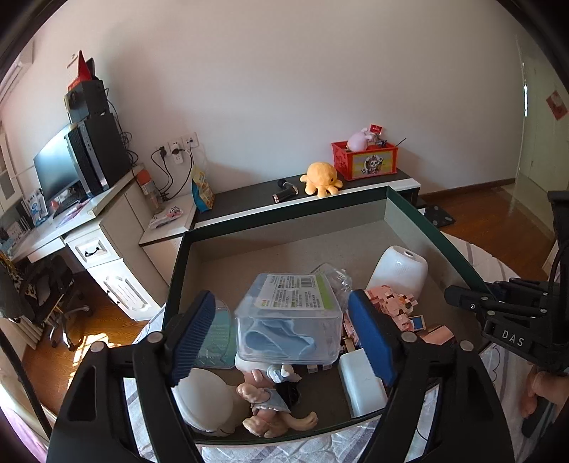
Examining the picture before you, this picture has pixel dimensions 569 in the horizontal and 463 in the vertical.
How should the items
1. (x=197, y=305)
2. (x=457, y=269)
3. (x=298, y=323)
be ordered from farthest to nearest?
(x=457, y=269) → (x=298, y=323) → (x=197, y=305)

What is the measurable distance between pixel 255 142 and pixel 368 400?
46.96 inches

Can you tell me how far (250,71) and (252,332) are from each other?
1.18 metres

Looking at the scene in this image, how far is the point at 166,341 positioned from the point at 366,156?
1162mm

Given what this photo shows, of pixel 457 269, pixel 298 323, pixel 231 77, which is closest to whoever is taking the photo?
pixel 298 323

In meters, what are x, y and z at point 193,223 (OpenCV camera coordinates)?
(-0.423, -0.057, 1.017)

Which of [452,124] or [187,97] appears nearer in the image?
[187,97]

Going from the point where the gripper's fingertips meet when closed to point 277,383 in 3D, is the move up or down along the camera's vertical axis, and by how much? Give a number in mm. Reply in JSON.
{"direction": "down", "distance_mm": 74}

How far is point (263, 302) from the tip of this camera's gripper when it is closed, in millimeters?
13

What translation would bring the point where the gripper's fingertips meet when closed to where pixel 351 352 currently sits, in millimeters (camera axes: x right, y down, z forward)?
(50, 47, 1)

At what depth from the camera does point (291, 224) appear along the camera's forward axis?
27.8 centimetres

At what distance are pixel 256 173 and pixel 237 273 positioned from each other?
1035 mm

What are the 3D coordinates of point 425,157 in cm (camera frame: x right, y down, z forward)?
(107.2, -57.0, 128.2)

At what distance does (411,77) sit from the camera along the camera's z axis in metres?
0.94

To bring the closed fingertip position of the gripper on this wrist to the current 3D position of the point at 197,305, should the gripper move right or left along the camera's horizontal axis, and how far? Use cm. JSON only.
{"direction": "left", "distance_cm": 3.7}

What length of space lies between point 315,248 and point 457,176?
77.77 inches

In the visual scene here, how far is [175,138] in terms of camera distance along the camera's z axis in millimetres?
1014

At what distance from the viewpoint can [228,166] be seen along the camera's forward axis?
1.16 metres

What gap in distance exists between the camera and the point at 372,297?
15.8 centimetres

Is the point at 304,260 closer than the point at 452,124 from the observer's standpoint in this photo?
Yes

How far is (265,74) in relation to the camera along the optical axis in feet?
2.97

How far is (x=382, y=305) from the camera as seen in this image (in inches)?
5.95

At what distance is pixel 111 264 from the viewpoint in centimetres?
77.5

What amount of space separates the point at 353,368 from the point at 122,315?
1.53 metres

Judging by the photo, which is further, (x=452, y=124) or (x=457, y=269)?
(x=452, y=124)

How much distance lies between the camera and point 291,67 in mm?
895

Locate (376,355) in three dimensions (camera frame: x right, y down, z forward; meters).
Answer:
(0.038, 0.047, 0.070)
